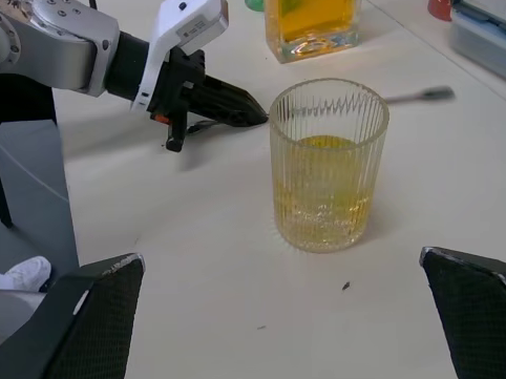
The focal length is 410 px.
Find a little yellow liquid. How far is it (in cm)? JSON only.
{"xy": [322, 186], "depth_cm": 23.9}
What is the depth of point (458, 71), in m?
0.399
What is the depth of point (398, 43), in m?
0.439
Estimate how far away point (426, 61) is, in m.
0.415
